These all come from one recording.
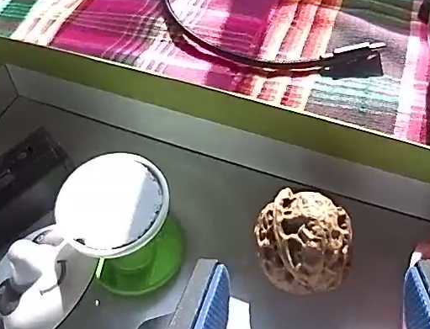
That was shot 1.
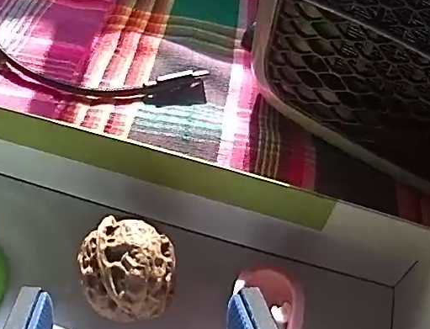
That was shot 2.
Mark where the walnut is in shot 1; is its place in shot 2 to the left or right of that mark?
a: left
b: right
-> a
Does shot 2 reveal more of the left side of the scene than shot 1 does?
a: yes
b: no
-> b
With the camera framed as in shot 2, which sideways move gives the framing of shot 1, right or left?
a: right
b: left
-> b
